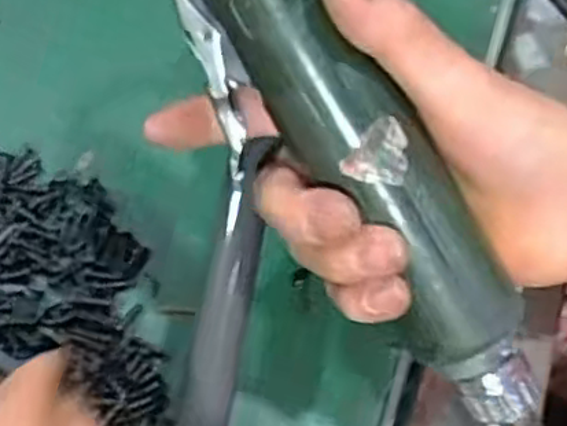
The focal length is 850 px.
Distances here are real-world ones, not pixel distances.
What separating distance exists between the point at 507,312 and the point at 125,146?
0.597 feet

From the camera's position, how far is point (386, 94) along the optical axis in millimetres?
264

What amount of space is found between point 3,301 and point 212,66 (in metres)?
0.132

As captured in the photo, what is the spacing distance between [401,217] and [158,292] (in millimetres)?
118

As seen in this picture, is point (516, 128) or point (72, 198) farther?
point (72, 198)

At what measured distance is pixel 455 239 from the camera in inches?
10.81

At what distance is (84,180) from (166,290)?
0.061 meters

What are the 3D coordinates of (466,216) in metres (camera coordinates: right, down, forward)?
(0.059, 0.001, 0.283)

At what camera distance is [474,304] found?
276 mm

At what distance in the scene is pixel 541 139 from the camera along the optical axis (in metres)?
0.276

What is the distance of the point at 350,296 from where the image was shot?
0.277m

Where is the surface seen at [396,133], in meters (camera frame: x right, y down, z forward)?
(0.034, -0.024, 0.264)

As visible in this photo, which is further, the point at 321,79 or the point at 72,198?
the point at 72,198

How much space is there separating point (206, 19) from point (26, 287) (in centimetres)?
13.7

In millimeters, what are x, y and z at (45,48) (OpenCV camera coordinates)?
(-114, -79, 400)

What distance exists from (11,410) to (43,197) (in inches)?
6.02

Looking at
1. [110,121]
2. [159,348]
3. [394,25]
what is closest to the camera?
[394,25]

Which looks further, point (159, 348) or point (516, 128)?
point (159, 348)

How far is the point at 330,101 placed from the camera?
0.261m

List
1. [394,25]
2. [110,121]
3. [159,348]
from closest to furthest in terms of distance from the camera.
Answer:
[394,25] < [159,348] < [110,121]

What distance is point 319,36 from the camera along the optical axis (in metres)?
0.257

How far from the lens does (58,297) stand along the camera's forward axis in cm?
33.1

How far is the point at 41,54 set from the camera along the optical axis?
398 mm
